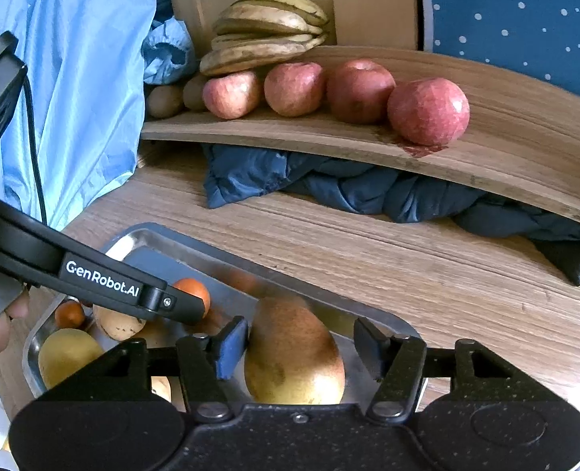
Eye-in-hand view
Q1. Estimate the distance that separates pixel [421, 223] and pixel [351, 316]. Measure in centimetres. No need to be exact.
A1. About 13 cm.

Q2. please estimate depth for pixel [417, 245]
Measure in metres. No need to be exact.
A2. 0.24 m from the camera.

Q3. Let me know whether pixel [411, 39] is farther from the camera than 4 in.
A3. Yes

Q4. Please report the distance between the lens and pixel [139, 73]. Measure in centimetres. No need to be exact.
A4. 34 cm from the camera.

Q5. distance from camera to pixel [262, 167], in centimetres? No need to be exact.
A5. 29 cm, roughly.

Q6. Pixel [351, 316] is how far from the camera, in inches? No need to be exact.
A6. I'd say 7 in.

